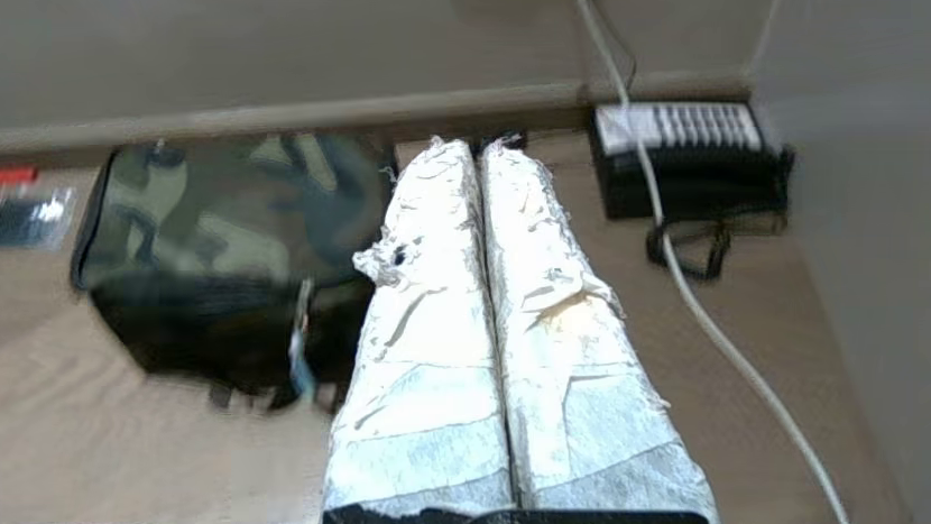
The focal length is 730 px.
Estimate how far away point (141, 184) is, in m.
0.752
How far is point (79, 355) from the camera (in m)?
0.840
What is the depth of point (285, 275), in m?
0.673
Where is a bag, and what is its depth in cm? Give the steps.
Position in the image: (233, 217)
Endpoints: (204, 376), (247, 140)
Size in pixels = √((247 − 204)² + (376 − 140)²) = 240 px
Physical size ≈ 25.3 cm
Distance = focal length × physical size / size in pixels = 730 × 25.3 / 240 = 77.0 cm
